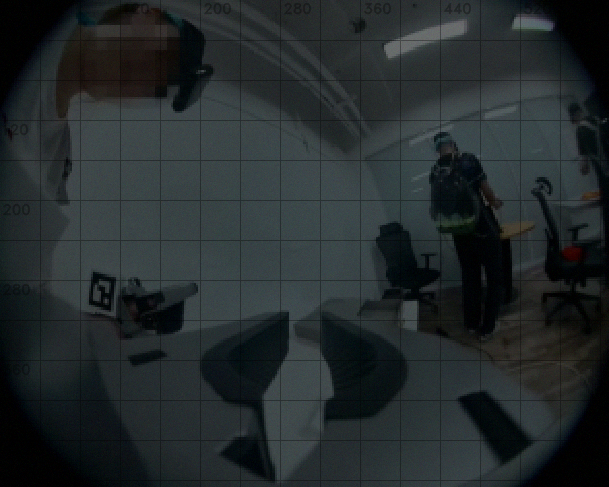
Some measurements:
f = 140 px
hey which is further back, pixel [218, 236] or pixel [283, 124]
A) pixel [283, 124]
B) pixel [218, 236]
A)
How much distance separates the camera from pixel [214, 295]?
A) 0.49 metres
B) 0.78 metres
A)
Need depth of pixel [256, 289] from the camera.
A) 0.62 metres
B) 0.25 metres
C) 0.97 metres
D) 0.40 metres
A)
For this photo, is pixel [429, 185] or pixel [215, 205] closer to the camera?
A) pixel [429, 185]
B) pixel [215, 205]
B)
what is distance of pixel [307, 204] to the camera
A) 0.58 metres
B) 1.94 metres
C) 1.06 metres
C)
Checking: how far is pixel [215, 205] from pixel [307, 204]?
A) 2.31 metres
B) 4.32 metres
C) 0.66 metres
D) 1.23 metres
C)
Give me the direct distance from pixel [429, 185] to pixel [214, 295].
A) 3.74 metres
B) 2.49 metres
B)
